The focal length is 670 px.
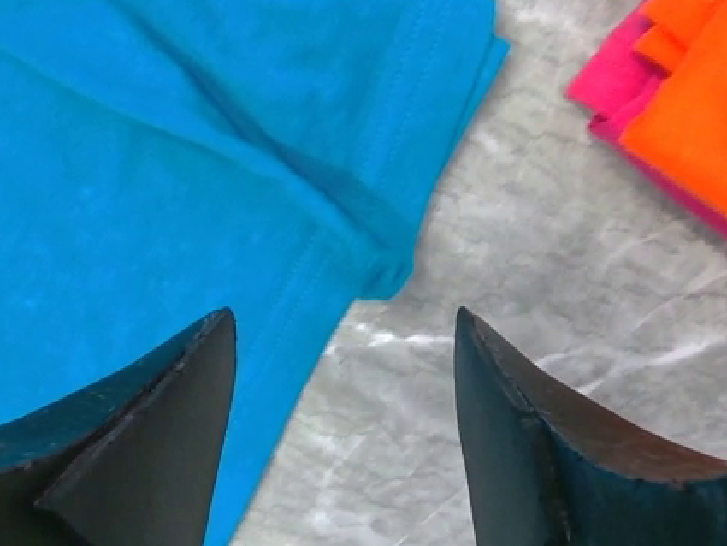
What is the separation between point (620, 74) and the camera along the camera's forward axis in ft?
0.606

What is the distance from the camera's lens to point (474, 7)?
7.13 inches

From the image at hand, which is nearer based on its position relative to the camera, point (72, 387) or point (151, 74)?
point (151, 74)

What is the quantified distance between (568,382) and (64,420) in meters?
0.173

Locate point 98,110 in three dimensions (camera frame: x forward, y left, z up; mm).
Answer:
(191, 76, 47)

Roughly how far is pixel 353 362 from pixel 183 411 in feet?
0.363

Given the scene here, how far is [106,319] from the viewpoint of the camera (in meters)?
0.206

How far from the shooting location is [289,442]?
0.727ft

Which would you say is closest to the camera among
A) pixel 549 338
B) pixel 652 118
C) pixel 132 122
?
pixel 652 118

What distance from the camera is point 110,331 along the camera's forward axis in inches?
8.16

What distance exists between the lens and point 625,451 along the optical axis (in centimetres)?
7.5

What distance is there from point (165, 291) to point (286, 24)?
0.087m

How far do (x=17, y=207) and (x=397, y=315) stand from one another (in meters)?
0.118

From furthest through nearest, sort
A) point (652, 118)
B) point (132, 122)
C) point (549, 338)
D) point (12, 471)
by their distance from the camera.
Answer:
point (549, 338)
point (132, 122)
point (652, 118)
point (12, 471)

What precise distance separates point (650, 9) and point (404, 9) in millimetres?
65

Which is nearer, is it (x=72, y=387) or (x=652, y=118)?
(x=652, y=118)

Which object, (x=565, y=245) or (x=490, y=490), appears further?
(x=565, y=245)

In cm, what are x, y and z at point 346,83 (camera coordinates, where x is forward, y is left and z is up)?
(18.5, 0.5, 5.3)

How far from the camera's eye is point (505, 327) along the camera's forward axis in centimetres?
21.6

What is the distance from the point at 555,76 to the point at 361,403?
0.387 feet

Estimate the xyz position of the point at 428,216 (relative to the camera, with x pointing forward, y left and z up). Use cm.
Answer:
(20.6, -2.0, 1.7)

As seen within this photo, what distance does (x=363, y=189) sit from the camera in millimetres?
193

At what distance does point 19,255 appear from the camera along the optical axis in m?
0.200
